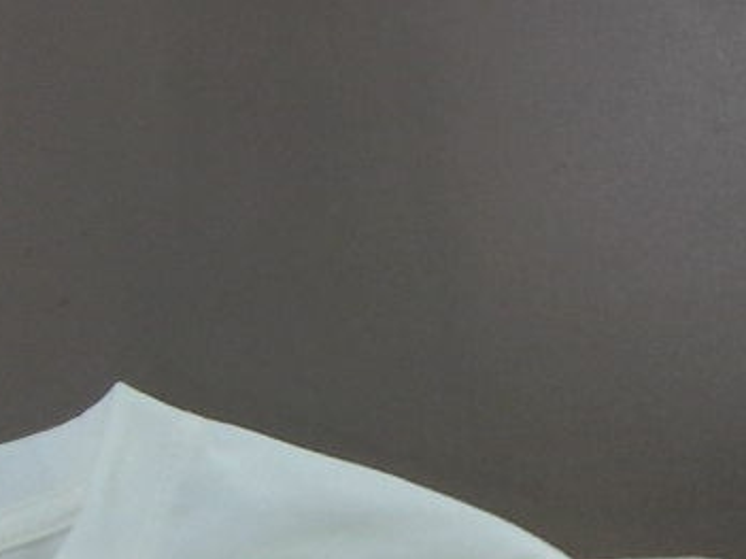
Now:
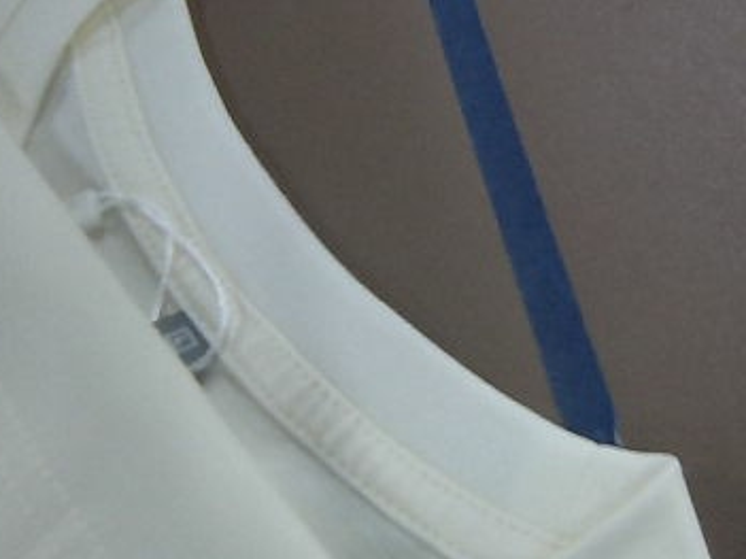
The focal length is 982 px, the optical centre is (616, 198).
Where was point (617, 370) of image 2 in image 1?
out of view
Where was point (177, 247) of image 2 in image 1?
out of view
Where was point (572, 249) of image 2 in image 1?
out of view
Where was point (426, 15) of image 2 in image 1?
out of view
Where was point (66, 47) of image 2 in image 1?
out of view
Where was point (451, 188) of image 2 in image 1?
out of view
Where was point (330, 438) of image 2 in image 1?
out of view
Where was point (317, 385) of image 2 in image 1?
out of view
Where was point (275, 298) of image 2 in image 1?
out of view
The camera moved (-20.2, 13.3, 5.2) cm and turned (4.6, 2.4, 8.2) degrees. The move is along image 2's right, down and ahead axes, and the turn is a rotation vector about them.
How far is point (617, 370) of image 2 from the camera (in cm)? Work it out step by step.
Match in image 1: out of view, so can't triangulate
Estimated depth: about 18.5 cm
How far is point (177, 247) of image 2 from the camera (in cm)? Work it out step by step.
Match in image 1: out of view, so can't triangulate
Estimated depth: about 20.2 cm
